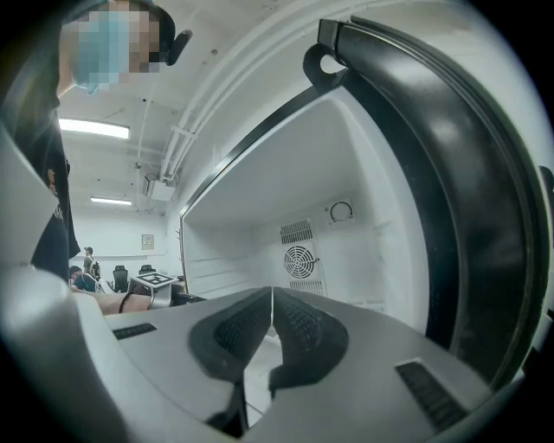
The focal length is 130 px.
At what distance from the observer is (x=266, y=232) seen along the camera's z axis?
38.5 cm

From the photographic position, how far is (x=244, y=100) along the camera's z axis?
4.258 feet

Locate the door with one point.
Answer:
(472, 200)

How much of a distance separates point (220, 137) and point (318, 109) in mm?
1990

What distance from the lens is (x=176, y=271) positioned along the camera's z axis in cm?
267.6

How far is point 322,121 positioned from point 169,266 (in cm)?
474.7

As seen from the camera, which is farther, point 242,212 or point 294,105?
point 242,212

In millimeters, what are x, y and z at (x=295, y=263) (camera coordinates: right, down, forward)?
(52, 104, 310)

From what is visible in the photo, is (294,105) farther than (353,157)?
No

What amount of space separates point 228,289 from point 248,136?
0.354 metres

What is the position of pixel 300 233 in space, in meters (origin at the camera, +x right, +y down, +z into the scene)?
(0.065, 0.030, 0.315)

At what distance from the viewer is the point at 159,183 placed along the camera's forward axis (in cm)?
225.0

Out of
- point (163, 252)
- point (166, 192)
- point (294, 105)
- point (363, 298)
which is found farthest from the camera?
point (163, 252)

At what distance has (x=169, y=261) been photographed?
3253 millimetres

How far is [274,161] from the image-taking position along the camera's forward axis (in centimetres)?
15.1

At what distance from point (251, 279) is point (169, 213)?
13.634 ft

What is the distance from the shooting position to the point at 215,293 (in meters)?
0.293

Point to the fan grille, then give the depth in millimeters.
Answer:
(300, 260), 302 millimeters

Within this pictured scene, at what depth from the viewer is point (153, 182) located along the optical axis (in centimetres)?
213.6
